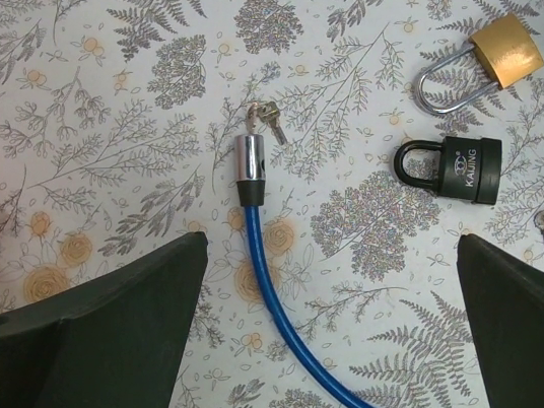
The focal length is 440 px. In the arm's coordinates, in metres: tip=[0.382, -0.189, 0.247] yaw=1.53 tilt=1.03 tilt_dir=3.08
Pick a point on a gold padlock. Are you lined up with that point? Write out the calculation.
Gold padlock: pixel (501, 46)
Spot straight below the gripper: (326, 248)
Error right in the picture ≈ 0.156 m
Error up in the picture ≈ 0.178 m
Picture right, in the arm's axes = (cos(yaw), sin(yaw)) = (cos(1.53), sin(1.53)) = (0.041, 0.999)
Picture up, in the arm's axes = (-sin(yaw), cos(yaw)) = (-0.999, 0.041)
Move = error right × picture right + error up × picture up = 0.156 × (0.041, 0.999) + 0.178 × (-0.999, 0.041) = (-0.171, 0.163) m
Goal = tip + move = (0.382, -0.189) + (-0.171, 0.163) = (0.211, -0.026) m
Length of the move = √((-0.171)² + 0.163²) = 0.236 m
Lined up (within 0.02 m)? 0.236 ≥ 0.02, so no
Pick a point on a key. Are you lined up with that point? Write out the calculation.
Key: pixel (268, 110)
Spot straight below the gripper: (326, 248)
Error right in the picture ≈ -0.052 m
Error up in the picture ≈ 0.123 m
Picture right, in the arm's axes = (cos(yaw), sin(yaw)) = (cos(1.53), sin(1.53)) = (0.041, 0.999)
Picture up, in the arm's axes = (-sin(yaw), cos(yaw)) = (-0.999, 0.041)
Move = error right × picture right + error up × picture up = -0.052 × (0.041, 0.999) + 0.123 × (-0.999, 0.041) = (-0.125, -0.047) m
Goal = tip + move = (0.382, -0.189) + (-0.125, -0.047) = (0.257, -0.236) m
Length of the move = √((-0.125)² + (-0.047)²) = 0.134 m
Lined up (within 0.02 m)? 0.134 ≥ 0.02, so no
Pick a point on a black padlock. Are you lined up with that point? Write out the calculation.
Black padlock: pixel (471, 157)
Spot straight below the gripper: (326, 248)
Error right in the picture ≈ 0.121 m
Error up in the picture ≈ 0.075 m
Picture right, in the arm's axes = (cos(yaw), sin(yaw)) = (cos(1.53), sin(1.53)) = (0.041, 0.999)
Picture up, in the arm's axes = (-sin(yaw), cos(yaw)) = (-0.999, 0.041)
Move = error right × picture right + error up × picture up = 0.121 × (0.041, 0.999) + 0.075 × (-0.999, 0.041) = (-0.070, 0.124) m
Goal = tip + move = (0.382, -0.189) + (-0.070, 0.124) = (0.312, -0.065) m
Length of the move = √((-0.070)² + 0.124²) = 0.142 m
Lined up (within 0.02 m)? 0.142 ≥ 0.02, so no
